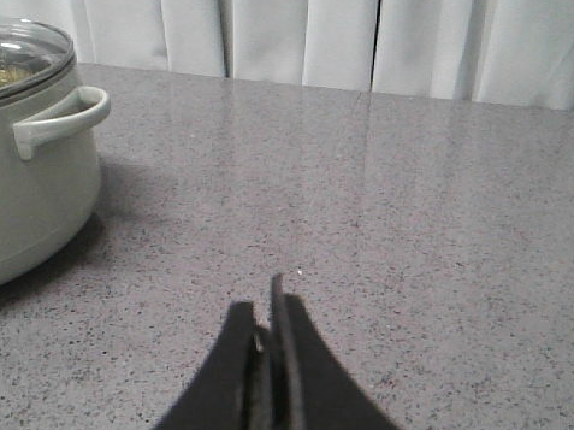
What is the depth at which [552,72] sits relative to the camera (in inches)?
27.71

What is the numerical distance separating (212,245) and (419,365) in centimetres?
17.9

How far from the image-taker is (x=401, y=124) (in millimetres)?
670

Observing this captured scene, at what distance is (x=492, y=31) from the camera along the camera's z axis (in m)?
0.697

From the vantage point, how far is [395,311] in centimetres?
39.9

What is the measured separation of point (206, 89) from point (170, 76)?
74 millimetres

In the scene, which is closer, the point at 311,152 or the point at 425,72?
the point at 311,152

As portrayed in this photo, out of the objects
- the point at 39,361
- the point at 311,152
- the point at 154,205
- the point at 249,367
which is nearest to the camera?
the point at 249,367

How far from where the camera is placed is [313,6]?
730 millimetres

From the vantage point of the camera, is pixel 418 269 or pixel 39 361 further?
pixel 418 269

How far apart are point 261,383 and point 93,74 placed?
788mm

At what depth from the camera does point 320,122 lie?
0.672m

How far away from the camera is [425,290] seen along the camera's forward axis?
41.8 centimetres

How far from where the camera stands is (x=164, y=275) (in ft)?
1.387

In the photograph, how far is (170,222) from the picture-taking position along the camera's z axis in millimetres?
484

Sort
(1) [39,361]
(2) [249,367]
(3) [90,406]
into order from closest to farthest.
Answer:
(2) [249,367] → (3) [90,406] → (1) [39,361]

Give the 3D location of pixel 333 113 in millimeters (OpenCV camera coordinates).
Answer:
(55, -119, 694)

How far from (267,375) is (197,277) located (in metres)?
0.330

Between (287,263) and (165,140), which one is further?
(165,140)

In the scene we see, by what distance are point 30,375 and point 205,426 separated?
0.309m

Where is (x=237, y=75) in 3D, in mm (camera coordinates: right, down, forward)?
(-68, -192, 803)

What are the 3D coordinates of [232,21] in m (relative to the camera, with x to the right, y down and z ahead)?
(-0.071, -0.255, 0.767)

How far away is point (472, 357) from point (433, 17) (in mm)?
475
